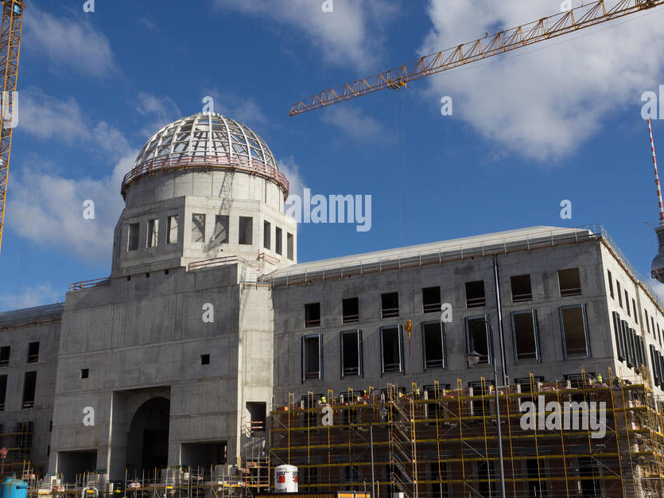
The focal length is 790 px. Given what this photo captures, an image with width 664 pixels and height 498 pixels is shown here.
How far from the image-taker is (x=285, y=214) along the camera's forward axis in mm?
72350

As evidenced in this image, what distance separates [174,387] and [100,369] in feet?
25.0

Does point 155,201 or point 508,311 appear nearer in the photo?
point 508,311

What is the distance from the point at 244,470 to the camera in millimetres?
55315

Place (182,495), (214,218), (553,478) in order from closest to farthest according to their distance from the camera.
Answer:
(553,478) → (182,495) → (214,218)

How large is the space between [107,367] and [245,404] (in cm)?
1306

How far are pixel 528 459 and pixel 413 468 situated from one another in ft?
24.3

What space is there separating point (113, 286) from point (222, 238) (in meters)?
9.98

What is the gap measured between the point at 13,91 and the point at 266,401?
116 ft

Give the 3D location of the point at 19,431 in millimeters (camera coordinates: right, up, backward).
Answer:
(-27591, -16117, -69343)

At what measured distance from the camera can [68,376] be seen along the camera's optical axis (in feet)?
214

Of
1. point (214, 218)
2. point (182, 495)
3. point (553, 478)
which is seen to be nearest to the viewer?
point (553, 478)

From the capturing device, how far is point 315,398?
57.2 metres

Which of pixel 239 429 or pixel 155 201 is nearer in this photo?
pixel 239 429

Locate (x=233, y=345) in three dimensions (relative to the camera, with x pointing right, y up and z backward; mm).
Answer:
(-7418, -7272, -59137)

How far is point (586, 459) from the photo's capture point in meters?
48.2

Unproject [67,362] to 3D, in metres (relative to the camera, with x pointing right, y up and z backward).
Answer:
(-22.09, -9.49, -65.73)

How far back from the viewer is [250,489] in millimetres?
55007

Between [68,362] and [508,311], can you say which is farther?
[68,362]

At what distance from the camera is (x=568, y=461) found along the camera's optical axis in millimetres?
48280

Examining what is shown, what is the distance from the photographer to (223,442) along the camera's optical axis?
59522mm

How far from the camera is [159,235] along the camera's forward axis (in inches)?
2623

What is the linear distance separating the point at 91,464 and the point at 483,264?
118 ft
